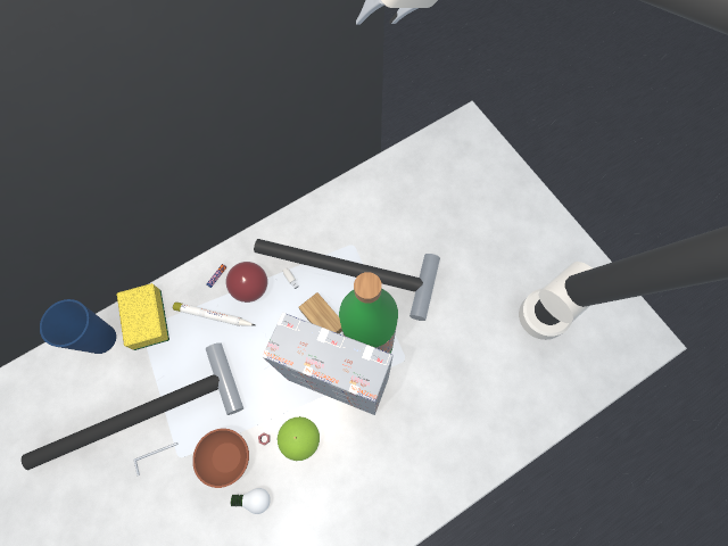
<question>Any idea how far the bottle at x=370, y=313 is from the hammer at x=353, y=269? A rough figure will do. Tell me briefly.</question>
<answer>The distance from the bottle at x=370, y=313 to the hammer at x=353, y=269 is 0.26 m.</answer>
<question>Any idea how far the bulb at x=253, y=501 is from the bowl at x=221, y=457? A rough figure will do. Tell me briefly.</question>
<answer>The distance from the bulb at x=253, y=501 to the bowl at x=221, y=457 is 0.09 m.</answer>
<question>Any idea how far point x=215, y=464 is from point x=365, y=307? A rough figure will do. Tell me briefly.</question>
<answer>The distance from point x=215, y=464 to point x=365, y=307 is 0.39 m.</answer>
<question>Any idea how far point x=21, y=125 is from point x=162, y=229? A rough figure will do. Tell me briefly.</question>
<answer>The distance from point x=21, y=125 to point x=162, y=229 is 0.49 m.</answer>
